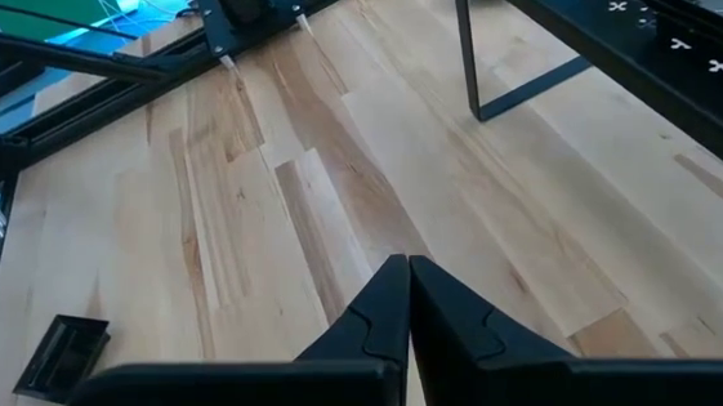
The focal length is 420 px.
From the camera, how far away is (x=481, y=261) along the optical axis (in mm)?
287

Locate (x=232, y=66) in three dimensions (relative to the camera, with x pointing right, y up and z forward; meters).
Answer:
(-0.159, 0.169, 0.517)

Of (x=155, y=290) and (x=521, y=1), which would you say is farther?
(x=155, y=290)

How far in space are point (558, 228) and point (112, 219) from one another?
16.50 inches

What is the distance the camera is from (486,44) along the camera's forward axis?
0.400 meters

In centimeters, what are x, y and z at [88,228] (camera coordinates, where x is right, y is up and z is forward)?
(-28.3, -2.7, 43.7)

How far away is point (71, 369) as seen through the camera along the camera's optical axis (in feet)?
1.090

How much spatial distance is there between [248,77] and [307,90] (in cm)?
9.5

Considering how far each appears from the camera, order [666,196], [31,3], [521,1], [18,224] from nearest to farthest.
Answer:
[521,1], [666,196], [18,224], [31,3]

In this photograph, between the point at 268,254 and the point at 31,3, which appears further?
the point at 31,3

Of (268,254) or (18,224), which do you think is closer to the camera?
(268,254)

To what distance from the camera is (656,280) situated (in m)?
0.246

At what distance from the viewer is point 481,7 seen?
43.3 centimetres

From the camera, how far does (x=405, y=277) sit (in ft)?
0.292

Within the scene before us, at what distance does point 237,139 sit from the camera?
441 millimetres

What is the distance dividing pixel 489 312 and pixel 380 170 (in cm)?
29.0

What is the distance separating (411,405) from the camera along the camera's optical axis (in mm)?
252

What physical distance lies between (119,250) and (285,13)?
0.329 metres

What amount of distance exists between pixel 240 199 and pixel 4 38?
316 mm

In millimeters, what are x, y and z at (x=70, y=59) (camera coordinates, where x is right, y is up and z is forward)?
(-327, 161, 471)

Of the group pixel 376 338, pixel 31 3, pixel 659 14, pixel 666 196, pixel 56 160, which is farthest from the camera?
pixel 31 3

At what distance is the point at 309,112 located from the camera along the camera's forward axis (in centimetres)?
42.8

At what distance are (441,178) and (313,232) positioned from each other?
113mm
